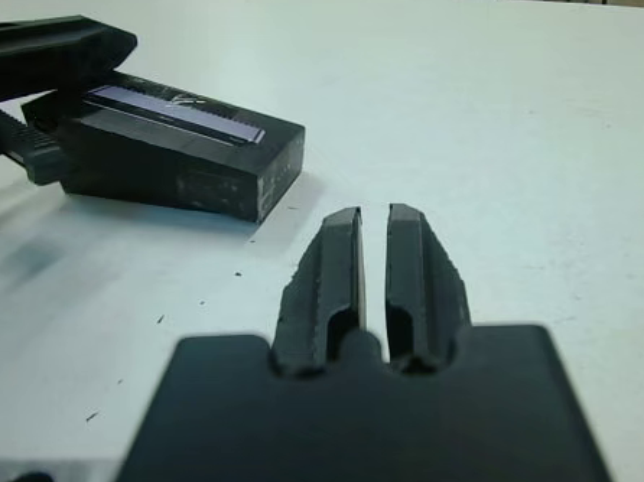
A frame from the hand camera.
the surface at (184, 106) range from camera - 8 inches
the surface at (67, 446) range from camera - 5 inches
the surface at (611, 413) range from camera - 5 inches
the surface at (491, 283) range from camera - 6 inches
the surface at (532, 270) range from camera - 6 inches
